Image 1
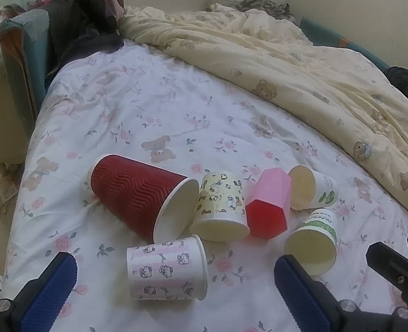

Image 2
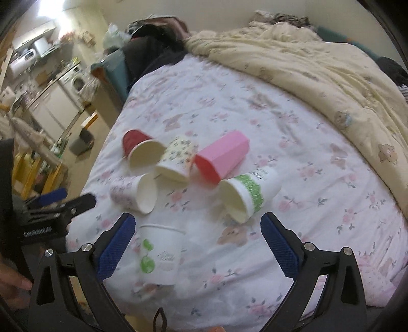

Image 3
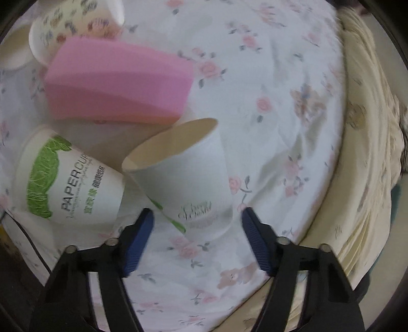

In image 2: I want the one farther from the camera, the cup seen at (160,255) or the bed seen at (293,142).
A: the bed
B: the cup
A: the bed
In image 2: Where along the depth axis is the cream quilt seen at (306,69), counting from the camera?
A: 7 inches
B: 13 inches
B: 13 inches
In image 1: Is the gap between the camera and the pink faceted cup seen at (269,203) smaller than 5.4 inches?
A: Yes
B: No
B: No
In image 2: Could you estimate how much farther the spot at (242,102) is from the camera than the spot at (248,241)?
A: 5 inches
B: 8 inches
B: 8 inches
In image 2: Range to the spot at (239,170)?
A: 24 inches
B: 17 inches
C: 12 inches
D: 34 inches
C: 12 inches
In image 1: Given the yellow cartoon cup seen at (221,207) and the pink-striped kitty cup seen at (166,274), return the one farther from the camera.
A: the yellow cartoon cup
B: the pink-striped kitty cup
A: the yellow cartoon cup
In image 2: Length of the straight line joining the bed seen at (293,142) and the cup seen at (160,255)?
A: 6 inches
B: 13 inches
B: 13 inches
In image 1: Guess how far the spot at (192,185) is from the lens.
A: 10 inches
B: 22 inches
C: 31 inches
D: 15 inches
A: 10 inches
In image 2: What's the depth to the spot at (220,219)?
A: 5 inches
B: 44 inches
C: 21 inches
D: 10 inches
D: 10 inches
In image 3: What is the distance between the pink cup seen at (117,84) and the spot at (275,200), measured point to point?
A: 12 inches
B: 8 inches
B: 8 inches
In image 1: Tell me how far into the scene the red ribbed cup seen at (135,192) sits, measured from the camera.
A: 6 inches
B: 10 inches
B: 10 inches
